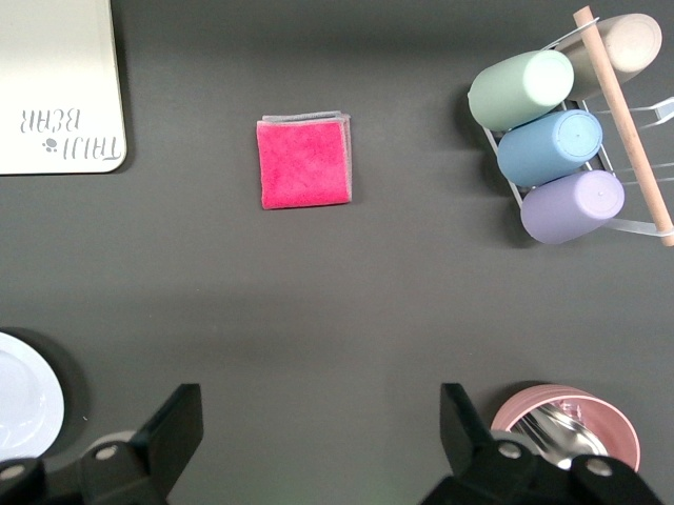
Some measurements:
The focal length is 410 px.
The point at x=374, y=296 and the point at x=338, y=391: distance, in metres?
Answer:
0.159
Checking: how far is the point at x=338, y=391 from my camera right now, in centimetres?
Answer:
61.5
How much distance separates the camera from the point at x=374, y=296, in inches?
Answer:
23.2
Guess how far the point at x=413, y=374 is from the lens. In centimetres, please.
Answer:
61.0
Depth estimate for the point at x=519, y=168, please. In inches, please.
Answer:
18.4
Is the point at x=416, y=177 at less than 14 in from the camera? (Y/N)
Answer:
N
